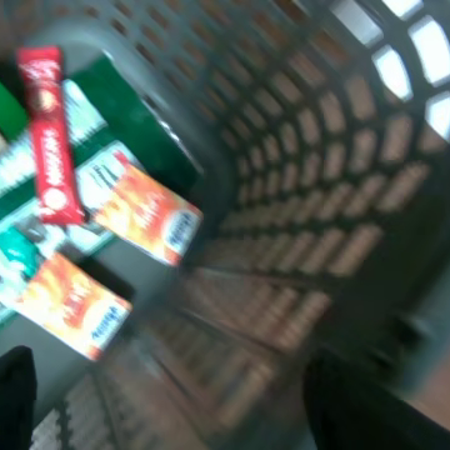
**Question:** Would the red Nescafe stick seen at column 40, row 60 need to be nudged right or left to be horizontally centred in the image?
**Answer:** right

**Question:** Which direction should the gripper move sideways to line up with the orange packet seen at column 148, row 216?
**Answer:** left

**Question:** To land on the red Nescafe stick seen at column 40, row 60, should the orange packet seen at column 148, row 216 move up or down on screen?
**Answer:** up

